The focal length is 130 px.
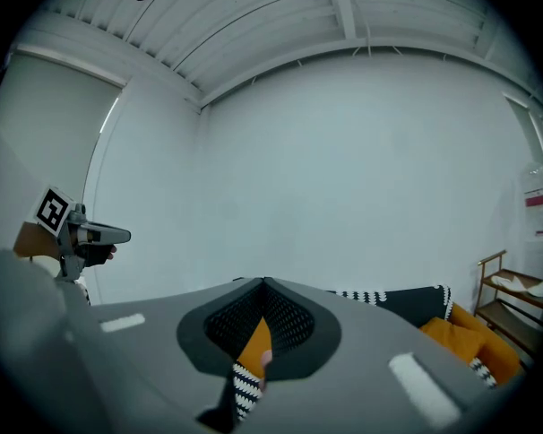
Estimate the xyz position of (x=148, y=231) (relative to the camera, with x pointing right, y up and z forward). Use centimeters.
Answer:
(-114.5, -14.7, 98.9)

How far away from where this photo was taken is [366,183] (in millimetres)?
739

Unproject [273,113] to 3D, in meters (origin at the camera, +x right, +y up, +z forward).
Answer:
(0.029, 0.945, 1.055)

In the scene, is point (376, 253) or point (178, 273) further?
point (178, 273)

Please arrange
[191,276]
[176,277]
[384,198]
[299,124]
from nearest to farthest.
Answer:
[384,198] < [299,124] < [176,277] < [191,276]

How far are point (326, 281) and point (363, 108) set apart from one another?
49.22 inches

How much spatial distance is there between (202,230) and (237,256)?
0.54 m

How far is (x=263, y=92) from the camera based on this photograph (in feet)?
3.68

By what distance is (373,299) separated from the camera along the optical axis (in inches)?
24.36

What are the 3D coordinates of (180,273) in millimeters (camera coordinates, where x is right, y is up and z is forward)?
(-984, -621, 1248)

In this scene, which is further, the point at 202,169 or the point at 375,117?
the point at 202,169

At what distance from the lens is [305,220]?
0.90 metres

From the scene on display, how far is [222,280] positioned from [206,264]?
0.26 meters

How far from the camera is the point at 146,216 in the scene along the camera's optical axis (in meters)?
0.98

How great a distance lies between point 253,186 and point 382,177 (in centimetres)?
92.9

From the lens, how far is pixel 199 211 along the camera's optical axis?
1.38 metres

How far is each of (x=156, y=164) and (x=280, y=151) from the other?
1.22 metres

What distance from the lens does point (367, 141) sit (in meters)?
0.73

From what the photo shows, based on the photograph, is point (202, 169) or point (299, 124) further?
point (202, 169)

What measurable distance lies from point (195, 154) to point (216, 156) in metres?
0.35

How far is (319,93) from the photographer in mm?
878

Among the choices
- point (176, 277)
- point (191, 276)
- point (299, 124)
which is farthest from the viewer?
point (191, 276)

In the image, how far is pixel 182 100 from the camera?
3.893 ft
